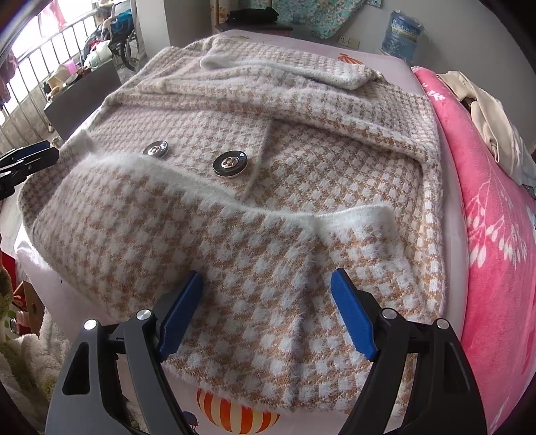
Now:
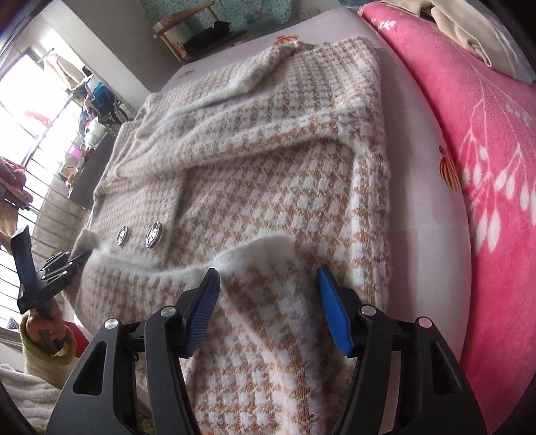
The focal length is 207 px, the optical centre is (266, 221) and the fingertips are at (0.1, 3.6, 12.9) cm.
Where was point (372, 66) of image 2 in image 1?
[434, 125]
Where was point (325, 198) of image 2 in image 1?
[406, 198]
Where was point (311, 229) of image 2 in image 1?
[396, 214]
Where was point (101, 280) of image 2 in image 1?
[133, 192]
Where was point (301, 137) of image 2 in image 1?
[394, 147]
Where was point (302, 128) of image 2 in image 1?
[395, 141]
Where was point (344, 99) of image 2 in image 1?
[419, 139]
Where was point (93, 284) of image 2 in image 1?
[109, 194]
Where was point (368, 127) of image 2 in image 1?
[439, 166]
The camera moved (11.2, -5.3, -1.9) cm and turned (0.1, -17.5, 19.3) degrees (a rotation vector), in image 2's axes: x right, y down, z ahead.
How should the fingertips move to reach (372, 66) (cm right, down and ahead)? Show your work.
Match in image 1: (434, 125)
Lens distortion: too large to triangulate
Depth by eye ≈ 13.3 cm
Right of the camera ≈ 9.9 cm
Down from the camera ≈ -14.6 cm
From the fingertips = (right, down, depth) − fingertips = (9.9, -14.6, 13.3) − (0.1, 3.6, 12.9) = (9.8, -18.2, 0.4) cm
Would the fingertips close on that exact spot? no
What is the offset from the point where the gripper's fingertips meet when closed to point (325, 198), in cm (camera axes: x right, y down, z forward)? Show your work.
Match in image 1: (406, 198)
Lens distortion: too large to triangulate
Depth by eye ≈ 13.0 cm
Right of the camera ≈ 3.9 cm
Down from the camera ≈ -1.5 cm
From the fingertips = (right, down, depth) − fingertips = (3.9, -1.5, 13.0) − (0.1, 3.6, 12.9) = (3.8, -5.1, 0.1) cm
Would the fingertips close on that exact spot? no
